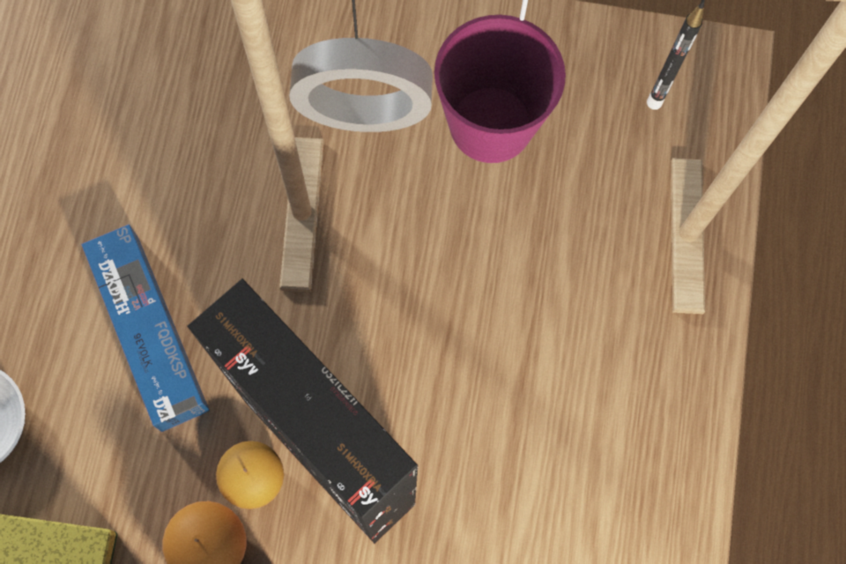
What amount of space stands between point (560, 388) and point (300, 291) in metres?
0.269

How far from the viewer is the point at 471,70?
0.775 metres

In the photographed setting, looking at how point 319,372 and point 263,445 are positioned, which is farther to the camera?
point 263,445

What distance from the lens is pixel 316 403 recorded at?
30.25 inches

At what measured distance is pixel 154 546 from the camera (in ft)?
3.367

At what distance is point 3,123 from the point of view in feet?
3.754

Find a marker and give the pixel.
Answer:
[676, 57]

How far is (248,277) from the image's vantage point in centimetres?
110.1

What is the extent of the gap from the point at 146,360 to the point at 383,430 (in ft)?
1.172

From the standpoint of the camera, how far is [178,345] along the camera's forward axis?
3.415 feet

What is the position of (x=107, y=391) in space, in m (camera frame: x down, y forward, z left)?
(0.105, 1.067, 0.301)

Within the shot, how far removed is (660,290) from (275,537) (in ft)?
1.447

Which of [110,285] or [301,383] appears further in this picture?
[110,285]

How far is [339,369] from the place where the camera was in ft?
3.530

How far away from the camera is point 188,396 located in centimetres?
102.7

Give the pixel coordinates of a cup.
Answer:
(498, 85)

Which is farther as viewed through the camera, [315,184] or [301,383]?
[315,184]

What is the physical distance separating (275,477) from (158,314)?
19.2 cm

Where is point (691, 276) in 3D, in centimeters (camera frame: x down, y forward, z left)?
(-0.6, 109.5, -26.3)
